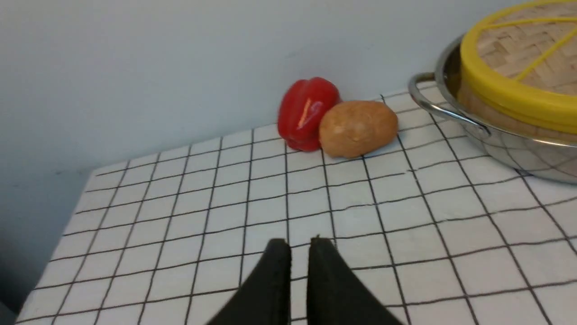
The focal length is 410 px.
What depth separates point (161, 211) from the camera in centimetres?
48.5

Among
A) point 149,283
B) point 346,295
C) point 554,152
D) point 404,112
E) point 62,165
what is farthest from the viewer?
point 62,165

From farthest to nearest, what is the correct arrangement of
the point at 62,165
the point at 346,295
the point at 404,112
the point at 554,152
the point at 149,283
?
the point at 62,165 → the point at 404,112 → the point at 149,283 → the point at 554,152 → the point at 346,295

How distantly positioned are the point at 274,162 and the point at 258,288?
16.45 inches

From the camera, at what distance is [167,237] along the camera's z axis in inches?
17.56

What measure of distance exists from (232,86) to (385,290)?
33.6 centimetres

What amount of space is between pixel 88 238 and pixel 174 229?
0.357ft

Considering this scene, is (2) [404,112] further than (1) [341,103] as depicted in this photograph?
Yes

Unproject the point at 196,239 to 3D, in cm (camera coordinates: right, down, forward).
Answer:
(-10.0, 7.7, 43.3)

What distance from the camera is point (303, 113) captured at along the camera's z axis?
0.48m

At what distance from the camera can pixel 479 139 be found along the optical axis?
0.40m

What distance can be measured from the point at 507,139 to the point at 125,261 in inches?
15.51

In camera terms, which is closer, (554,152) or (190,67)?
(554,152)

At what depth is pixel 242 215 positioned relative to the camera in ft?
1.46

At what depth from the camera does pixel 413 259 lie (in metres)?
0.35

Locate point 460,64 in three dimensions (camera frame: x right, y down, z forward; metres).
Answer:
(0.189, -0.115, 0.456)

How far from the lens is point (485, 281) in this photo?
0.32 metres

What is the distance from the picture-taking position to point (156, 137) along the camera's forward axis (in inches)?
22.87

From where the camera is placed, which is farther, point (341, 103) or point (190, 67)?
point (190, 67)

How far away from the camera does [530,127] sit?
355mm

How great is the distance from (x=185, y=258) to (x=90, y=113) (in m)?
0.27

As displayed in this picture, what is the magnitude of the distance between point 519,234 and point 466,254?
0.162ft

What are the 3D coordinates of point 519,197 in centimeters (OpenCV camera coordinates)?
(21.0, 2.7, 37.6)
